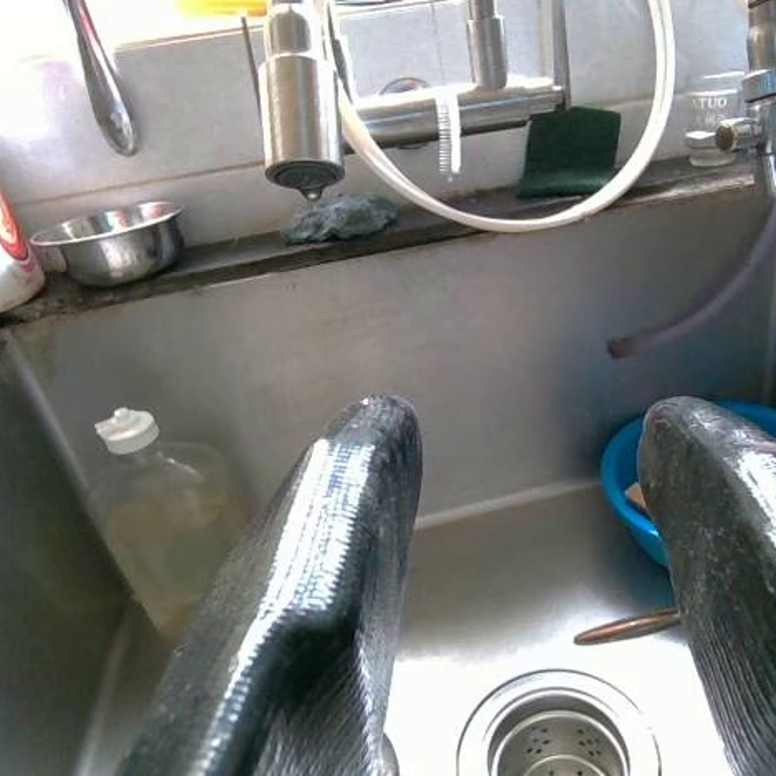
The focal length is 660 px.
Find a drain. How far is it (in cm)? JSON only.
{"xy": [551, 722], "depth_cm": 37.4}
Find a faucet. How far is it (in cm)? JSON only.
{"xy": [300, 88], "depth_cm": 19.6}
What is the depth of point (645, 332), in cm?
48.8
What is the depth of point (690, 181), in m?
0.453
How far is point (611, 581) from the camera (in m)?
0.454
